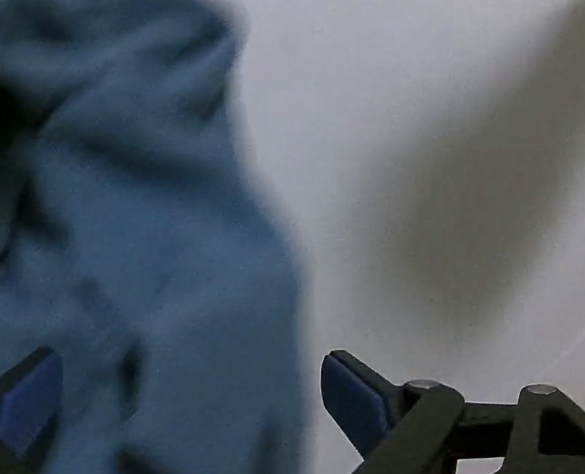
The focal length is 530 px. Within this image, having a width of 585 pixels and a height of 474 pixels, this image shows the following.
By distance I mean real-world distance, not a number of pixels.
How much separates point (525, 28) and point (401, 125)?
0.160 metres

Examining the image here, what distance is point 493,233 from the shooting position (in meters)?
0.527

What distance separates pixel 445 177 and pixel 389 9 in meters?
0.160

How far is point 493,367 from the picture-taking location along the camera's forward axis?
601 millimetres

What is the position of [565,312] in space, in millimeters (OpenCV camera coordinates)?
(330, 89, 590)

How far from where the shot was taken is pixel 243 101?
0.438 meters

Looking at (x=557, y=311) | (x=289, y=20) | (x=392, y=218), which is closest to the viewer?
(x=289, y=20)

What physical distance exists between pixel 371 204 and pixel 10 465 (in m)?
0.446

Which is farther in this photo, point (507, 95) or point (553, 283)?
point (553, 283)

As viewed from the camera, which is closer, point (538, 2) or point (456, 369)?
point (538, 2)

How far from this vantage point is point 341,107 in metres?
0.454

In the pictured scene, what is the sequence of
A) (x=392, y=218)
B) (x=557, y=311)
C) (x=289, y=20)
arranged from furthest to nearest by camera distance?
(x=557, y=311) → (x=392, y=218) → (x=289, y=20)

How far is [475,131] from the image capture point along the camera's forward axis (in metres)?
0.482

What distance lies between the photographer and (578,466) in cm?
6.6

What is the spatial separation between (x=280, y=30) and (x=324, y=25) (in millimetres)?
37

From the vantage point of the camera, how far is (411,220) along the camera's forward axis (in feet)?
1.655

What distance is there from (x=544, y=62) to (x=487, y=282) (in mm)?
229

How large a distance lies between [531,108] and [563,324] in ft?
0.884

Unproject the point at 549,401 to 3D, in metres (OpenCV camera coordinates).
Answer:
(0.047, 0.029, 0.087)

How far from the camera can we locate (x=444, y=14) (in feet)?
1.437

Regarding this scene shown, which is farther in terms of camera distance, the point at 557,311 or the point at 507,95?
the point at 557,311

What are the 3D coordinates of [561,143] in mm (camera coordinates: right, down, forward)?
(279, -92, 505)

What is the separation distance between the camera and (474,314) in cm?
56.2
